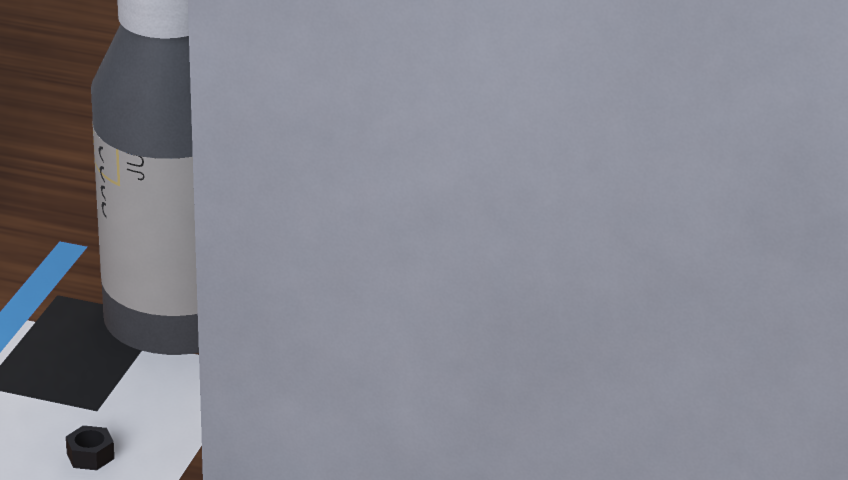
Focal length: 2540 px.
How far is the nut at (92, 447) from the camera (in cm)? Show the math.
Physical size ≈ 1.4 cm
Edge pixels: (66, 449), (113, 446)
Size in pixels = √((113 − 66)² + (449 − 446)²) = 47 px
Depth = focal length × physical size / size in pixels = 2540 × 1.4 / 47 = 75.7 cm
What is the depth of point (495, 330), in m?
0.63
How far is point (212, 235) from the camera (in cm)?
65.0
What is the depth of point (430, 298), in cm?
63.3
